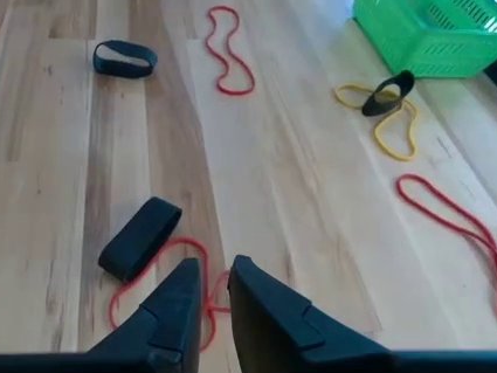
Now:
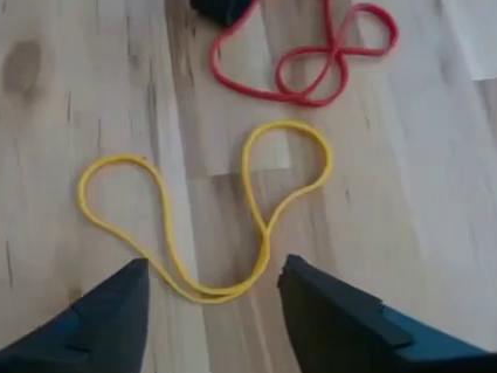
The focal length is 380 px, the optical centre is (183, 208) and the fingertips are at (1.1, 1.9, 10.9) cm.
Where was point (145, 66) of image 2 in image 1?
[58, 311]
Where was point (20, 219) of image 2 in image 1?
out of view
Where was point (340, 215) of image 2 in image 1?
out of view
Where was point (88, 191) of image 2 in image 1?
out of view
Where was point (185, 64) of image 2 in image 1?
[89, 312]
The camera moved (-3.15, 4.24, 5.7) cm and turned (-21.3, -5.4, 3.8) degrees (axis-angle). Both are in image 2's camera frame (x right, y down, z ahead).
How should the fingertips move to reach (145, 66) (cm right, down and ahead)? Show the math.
Same point in image 1: (58, 311)
Lens distortion: small
Without the rotation = (58, 311) rotated by (21.3, 5.4, -3.8) degrees = (102, 173)
Disparity in y = 173 - 66 = 107 px
Pixels from centre = 173 - 208 = -35 px
Depth = (focal length * move down - pixels from centre * move ahead) / disparity = (380 * 4.24 - (-35) * 5.7) / 107 = (1611.2 - (-199.5)) / 107 = 1810.7 / 107 = 16.9 cm
Right of the camera = (x - centre x) * depth / focal length = (145 - 183) * 16.9 / 380 = -1.7 cm
Down from the camera = (y - centre y) * depth / focal length = (66 - 208) * 16.9 / 380 = -6.3 cm
From the fingertips = (right, down, depth) - fingertips = (-1.7, -6.3, 16.9) - (1.1, 1.9, 10.9) = (-2.8, -8.2, 6.0) cm
Between the fingers? no
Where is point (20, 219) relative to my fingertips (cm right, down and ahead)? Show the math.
Same point in image 1: out of view, so can't triangulate
Estimated depth ~ 14.9 cm
Right of the camera = (x - centre x) * depth / focal length = (20 - 183) * 14.9 / 380 = -6.4 cm
Down from the camera = (y - centre y) * depth / focal length = (219 - 208) * 14.9 / 380 = 0.4 cm
From the fingertips = (right, down, depth) - fingertips = (-6.4, 0.4, 14.9) - (1.1, 1.9, 10.9) = (-7.5, -1.5, 4.0) cm
Between the fingers? no
